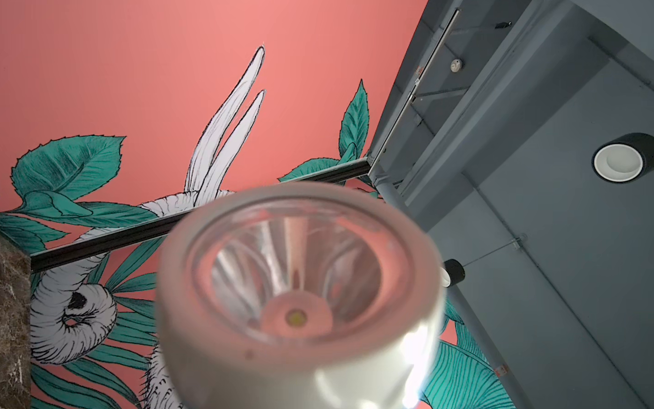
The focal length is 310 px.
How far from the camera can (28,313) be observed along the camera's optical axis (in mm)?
562

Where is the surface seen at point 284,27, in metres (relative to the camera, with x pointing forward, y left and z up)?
(0.560, 0.081, 0.307)

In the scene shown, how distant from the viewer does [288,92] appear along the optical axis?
68.6 cm

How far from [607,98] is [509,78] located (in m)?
0.594

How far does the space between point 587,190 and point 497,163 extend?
66.6 centimetres

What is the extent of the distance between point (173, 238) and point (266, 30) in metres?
0.572

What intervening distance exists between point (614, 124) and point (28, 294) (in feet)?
9.639

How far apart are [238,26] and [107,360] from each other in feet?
2.285

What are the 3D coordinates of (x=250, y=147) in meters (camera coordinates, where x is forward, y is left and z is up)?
(0.762, 0.198, 0.135)

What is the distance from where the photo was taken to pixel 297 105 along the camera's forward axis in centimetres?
73.4

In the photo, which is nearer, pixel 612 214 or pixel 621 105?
pixel 621 105

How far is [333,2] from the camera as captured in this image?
575mm

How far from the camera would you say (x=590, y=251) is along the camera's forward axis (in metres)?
2.483

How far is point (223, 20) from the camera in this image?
491mm

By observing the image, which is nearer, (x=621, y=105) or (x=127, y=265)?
(x=127, y=265)

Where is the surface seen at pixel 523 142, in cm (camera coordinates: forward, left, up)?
(265.5, -155.9, 47.1)

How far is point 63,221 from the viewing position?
0.634m

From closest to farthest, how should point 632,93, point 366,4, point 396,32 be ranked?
point 366,4
point 396,32
point 632,93

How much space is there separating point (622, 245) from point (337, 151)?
7.879ft

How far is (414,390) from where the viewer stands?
0.216 ft

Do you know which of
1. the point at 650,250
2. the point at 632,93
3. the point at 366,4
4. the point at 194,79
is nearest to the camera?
the point at 194,79

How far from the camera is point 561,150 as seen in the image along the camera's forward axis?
244.1 cm

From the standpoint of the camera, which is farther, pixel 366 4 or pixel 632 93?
pixel 632 93
